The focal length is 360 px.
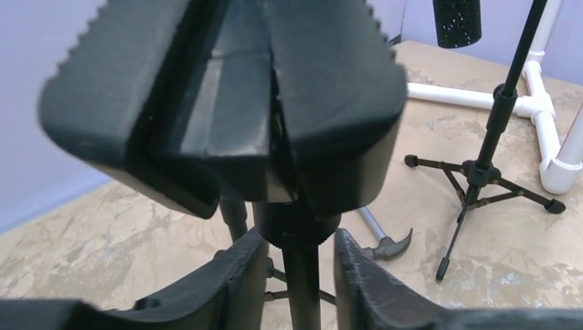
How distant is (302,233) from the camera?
0.091 m

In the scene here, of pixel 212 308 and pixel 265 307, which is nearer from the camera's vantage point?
pixel 212 308

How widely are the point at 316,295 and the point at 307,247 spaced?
3.1cm

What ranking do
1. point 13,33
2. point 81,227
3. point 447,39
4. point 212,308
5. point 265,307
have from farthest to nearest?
point 81,227, point 13,33, point 265,307, point 447,39, point 212,308

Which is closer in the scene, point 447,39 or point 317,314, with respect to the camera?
point 317,314

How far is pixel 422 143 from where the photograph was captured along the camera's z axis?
0.540 metres

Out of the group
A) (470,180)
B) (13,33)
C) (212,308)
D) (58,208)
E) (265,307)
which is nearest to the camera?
(212,308)

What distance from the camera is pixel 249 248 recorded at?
11.8 centimetres

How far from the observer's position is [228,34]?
1.84 inches

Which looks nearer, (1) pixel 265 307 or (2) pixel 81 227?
(1) pixel 265 307

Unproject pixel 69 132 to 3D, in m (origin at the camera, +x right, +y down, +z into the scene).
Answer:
(-0.023, -0.003, 0.039)

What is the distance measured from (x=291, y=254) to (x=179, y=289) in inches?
1.21

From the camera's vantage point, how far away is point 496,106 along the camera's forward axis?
33.1 cm

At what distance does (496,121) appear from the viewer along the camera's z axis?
33.8cm

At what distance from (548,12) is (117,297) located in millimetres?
812

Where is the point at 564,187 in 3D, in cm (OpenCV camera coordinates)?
(33.7, 2.8, 41.6)

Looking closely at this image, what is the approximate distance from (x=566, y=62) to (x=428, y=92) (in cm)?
31.5

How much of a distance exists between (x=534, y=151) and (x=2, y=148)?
69.8 centimetres

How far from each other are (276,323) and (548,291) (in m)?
0.266

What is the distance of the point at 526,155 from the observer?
0.500m

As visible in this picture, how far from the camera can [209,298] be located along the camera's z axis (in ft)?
0.259

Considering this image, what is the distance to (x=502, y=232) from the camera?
0.392m

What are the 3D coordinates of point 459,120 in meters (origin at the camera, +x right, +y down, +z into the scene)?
(0.283, -0.075, 0.586)
